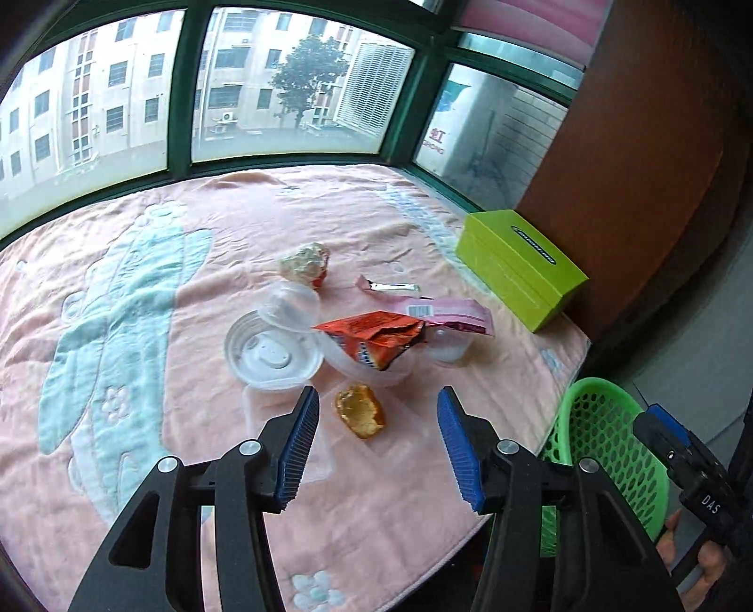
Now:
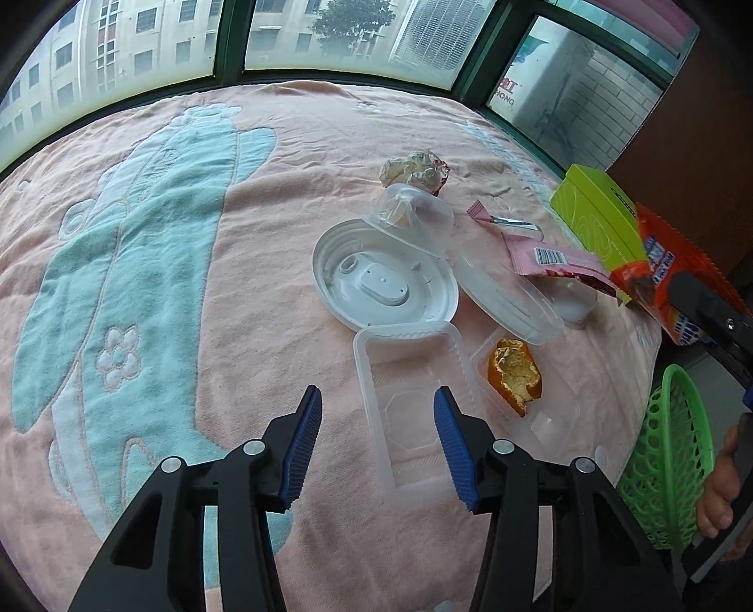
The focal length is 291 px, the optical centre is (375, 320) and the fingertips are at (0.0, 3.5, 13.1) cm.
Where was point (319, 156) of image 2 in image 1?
[241, 254]
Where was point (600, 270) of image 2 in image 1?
[470, 314]
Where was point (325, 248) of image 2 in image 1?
[235, 333]
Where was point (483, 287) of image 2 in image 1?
[334, 352]
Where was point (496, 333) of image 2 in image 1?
[346, 381]
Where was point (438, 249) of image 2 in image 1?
[306, 327]
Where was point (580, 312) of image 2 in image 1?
[455, 353]
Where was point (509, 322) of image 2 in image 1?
[354, 373]
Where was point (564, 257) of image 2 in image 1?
[433, 309]
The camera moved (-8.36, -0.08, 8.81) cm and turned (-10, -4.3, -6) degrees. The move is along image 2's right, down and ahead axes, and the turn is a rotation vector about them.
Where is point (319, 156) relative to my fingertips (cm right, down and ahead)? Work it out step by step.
Same point in image 1: (241, 254)
Lens distortion: too large to triangulate
Depth ≈ 25.8 cm
Right of the camera ≈ -5.7 cm
Down from the camera ≈ -16.7 cm
From the fingertips = (right, down, depth) − fingertips = (-5.7, -16.7, 25.8) − (0.0, 3.5, 13.1) = (-5.7, -20.2, 12.7) cm
If I closed now, would that point be between the fingertips? no
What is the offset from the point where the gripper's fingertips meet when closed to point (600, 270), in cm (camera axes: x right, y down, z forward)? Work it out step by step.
Same point in image 1: (470, 314)
Lens distortion: too large to triangulate
Depth ≈ 21.4 cm
Right of the camera ≈ 21.7 cm
Down from the camera ≈ -4.8 cm
From the fingertips = (right, down, depth) − fingertips = (21.7, -4.8, 21.4) − (0.0, 3.5, 13.1) = (21.7, -8.3, 8.3) cm
If I closed now, would that point be between the fingertips? no
